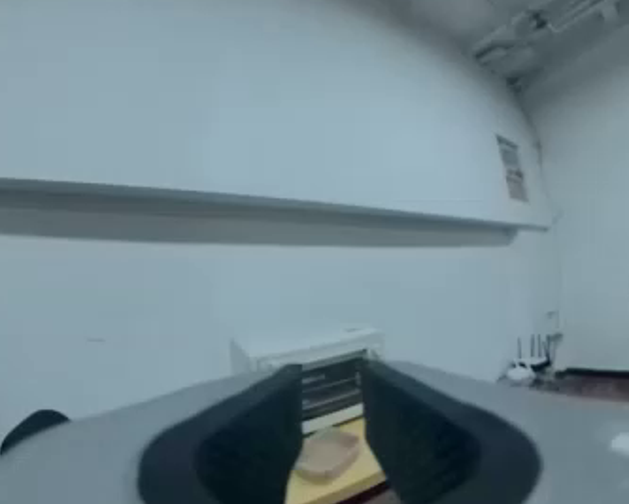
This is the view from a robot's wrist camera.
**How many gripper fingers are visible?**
There are two gripper fingers visible.

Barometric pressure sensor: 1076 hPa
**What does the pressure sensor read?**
The pressure sensor reads 1076 hPa.

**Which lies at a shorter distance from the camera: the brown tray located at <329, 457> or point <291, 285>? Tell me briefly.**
Looks like the brown tray located at <329, 457>.

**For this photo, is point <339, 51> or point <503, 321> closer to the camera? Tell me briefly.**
Point <339, 51>.

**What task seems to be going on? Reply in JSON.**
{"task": "using a gripper near a toaster oven and a tan tray-like object, possibly to move the object"}

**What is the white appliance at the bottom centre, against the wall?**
It looks like a white toaster oven.

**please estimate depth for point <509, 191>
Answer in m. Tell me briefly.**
Looks like 2.16 m.

